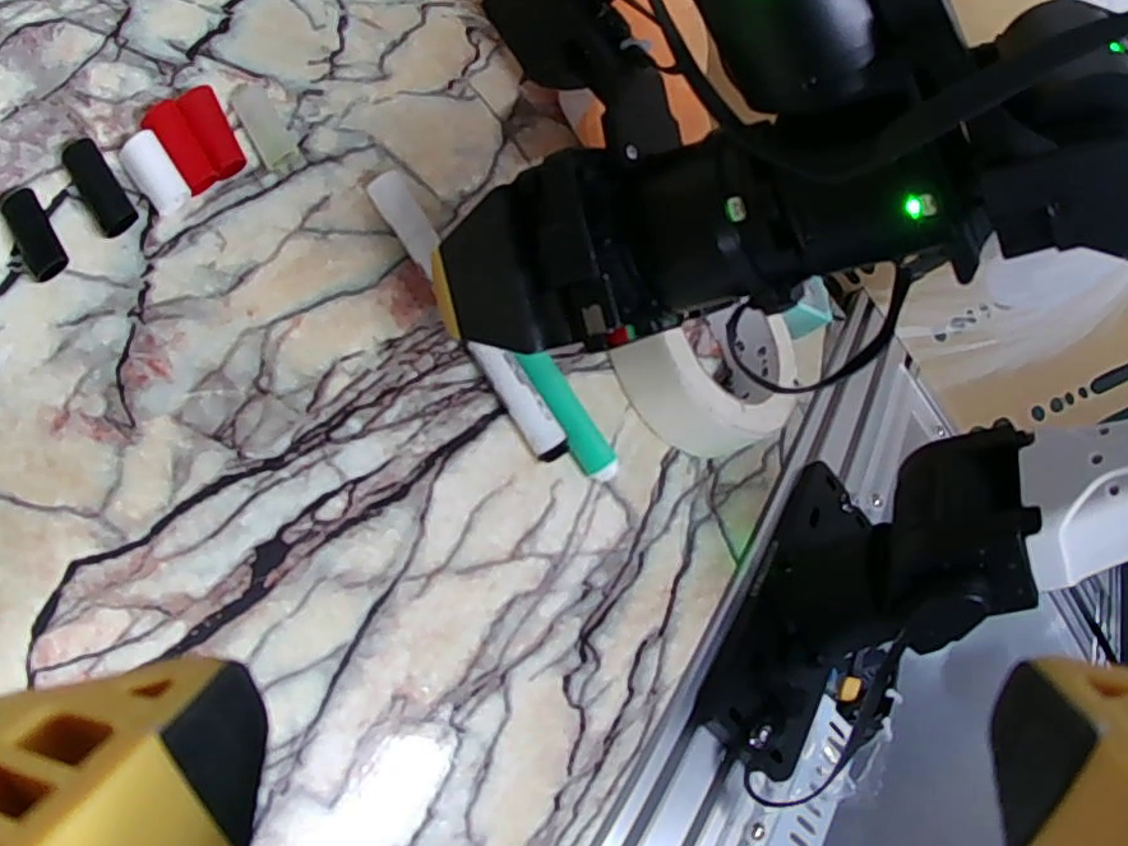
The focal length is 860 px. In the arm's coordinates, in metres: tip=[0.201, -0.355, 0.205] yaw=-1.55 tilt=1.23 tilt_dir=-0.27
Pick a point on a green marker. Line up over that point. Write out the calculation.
Green marker: pixel (590, 449)
Where the gripper would land: (191, 746)
Error right in the picture: about 0.149 m
Error up in the picture: about 0.155 m
Picture right, in the arm's axes = (cos(yaw), sin(yaw)) = (cos(-1.55), sin(-1.55)) = (0.021, -1.000)
Picture up, in the arm's axes = (-sin(yaw), cos(yaw)) = (1.000, 0.021)
Move = error right * picture right + error up * picture up = 0.149 * (0.021, -1.000) + 0.155 * (1.000, 0.021) = (0.158, -0.146) m
New position = tip + move = (0.201, -0.355) + (0.158, -0.146) = (0.359, -0.501) m
Length of the move = sqrt(0.158^2 + (-0.146)^2) = 0.215 m
Lined up to begin with (within 0.02 m)? 0.215 >= 0.02, so no
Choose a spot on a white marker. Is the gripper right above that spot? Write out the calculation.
White marker: pixel (392, 195)
Where the gripper would land: (191, 746)
Error right in the picture: about 0.038 m
Error up in the picture: about 0.246 m
Picture right, in the arm's axes = (cos(yaw), sin(yaw)) = (cos(-1.55), sin(-1.55)) = (0.021, -1.000)
Picture up, in the arm's axes = (-sin(yaw), cos(yaw)) = (1.000, 0.021)
Move = error right * picture right + error up * picture up = 0.038 * (0.021, -1.000) + 0.246 * (1.000, 0.021) = (0.247, -0.033) m
New position = tip + move = (0.201, -0.355) + (0.247, -0.033) = (0.448, -0.388) m
Length of the move = sqrt(0.247^2 + (-0.033)^2) = 0.249 m
Lined up (within 0.02 m)? 0.249 >= 0.02, so no
